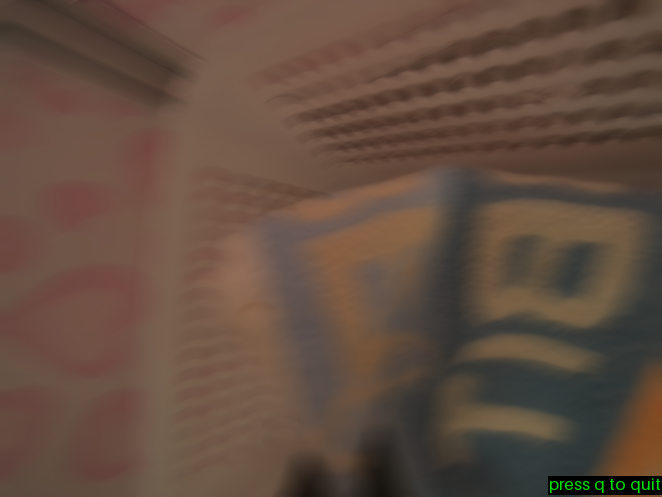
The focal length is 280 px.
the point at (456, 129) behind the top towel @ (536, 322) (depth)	0.054 meters
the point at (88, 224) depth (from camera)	0.202 meters
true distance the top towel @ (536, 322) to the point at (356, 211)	0.065 meters
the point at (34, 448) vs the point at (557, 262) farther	the point at (34, 448)
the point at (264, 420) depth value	0.191 meters
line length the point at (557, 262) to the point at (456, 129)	0.083 meters
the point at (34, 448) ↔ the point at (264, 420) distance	0.135 meters
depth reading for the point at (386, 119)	0.144 meters
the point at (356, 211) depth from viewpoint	0.071 meters
